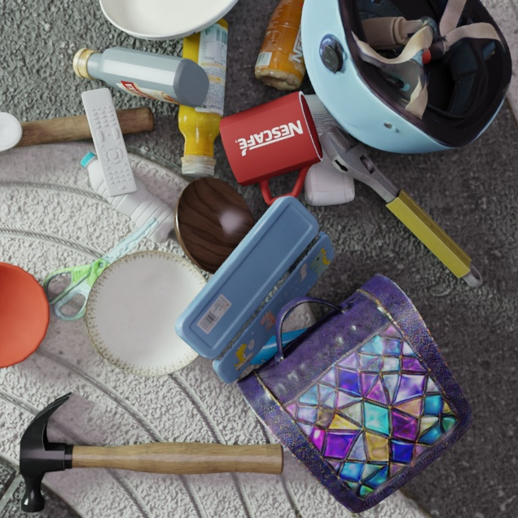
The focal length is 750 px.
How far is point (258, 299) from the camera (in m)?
0.829
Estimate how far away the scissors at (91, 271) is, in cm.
87.1
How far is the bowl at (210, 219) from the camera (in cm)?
87.4
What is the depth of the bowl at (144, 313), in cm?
86.8
